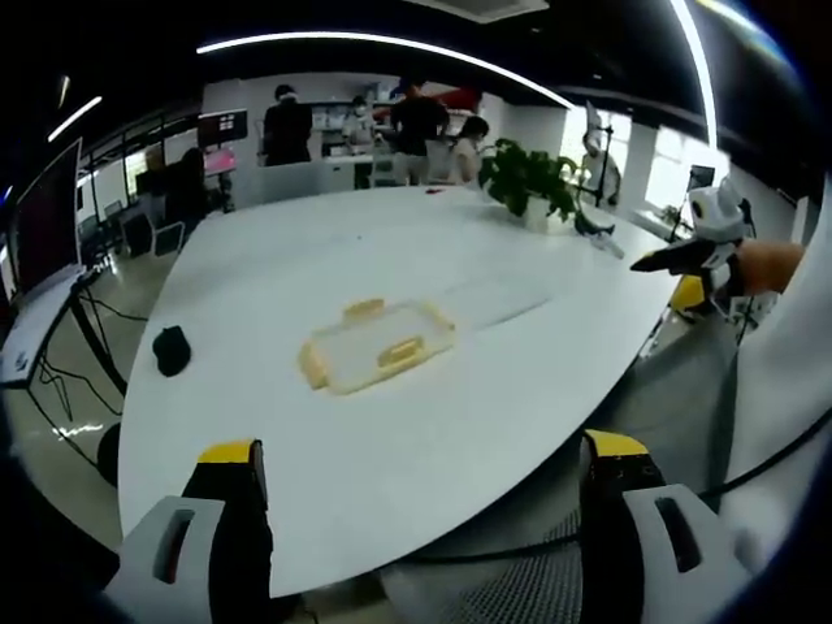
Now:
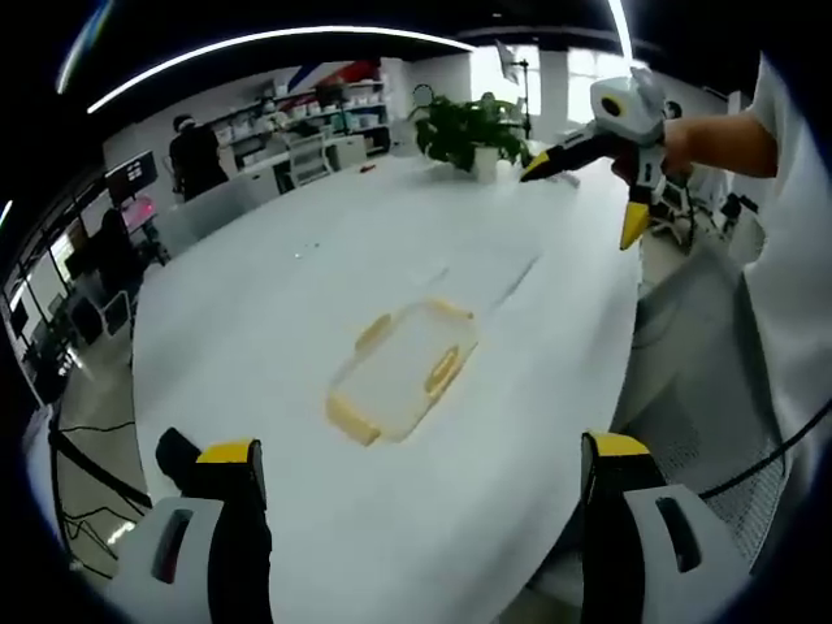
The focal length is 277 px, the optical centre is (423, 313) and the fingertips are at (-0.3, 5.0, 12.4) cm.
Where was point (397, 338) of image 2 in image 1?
[383, 322]
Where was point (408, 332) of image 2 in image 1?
[394, 320]
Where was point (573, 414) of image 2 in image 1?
[515, 429]
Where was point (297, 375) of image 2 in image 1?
[291, 323]
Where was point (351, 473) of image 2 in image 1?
[291, 404]
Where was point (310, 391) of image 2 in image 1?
[292, 336]
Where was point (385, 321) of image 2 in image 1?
[377, 304]
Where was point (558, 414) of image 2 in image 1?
[500, 424]
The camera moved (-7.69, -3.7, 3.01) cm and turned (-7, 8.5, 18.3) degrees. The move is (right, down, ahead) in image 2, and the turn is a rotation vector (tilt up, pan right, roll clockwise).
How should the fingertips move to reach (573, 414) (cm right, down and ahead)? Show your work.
In image 1: (515, 429)
Lens distortion: too large to triangulate
Depth ≈ 24.1 cm
Right of the camera ≈ 15.5 cm
Down from the camera ≈ 10.4 cm
From the fingertips = (right, down, depth) - fingertips = (15.5, 10.4, 24.1) - (-0.3, 5.0, 12.4) = (15.8, 5.4, 11.7) cm
Would closing now pinch that exact spot? no
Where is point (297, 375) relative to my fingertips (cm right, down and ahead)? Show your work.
In image 1: (291, 323)
Lens distortion: small
With the camera's turn undone = (291, 323) rotated by (7, -8.5, -18.3) degrees = (244, 340)
Parallax in x = 244 - 297 = -53 px
Pixels from centre = 244 - 423 = -179 px
Depth = (focal length * move right - pixels from centre * move ahead) / parallax = (277 * (-7.69) - (-179) * 3.01) / (-53) = (-2130.13 - (-538.79)) / (-53) = -1591.34 / (-53) = 30.0 cm
Right of the camera ≈ -15.1 cm
Down from the camera ≈ 7.4 cm
From the fingertips = (right, down, depth) - fingertips = (-15.1, 7.4, 30.0) - (-0.3, 5.0, 12.4) = (-14.8, 2.4, 17.6) cm
Would closing now pinch that exact spot? no
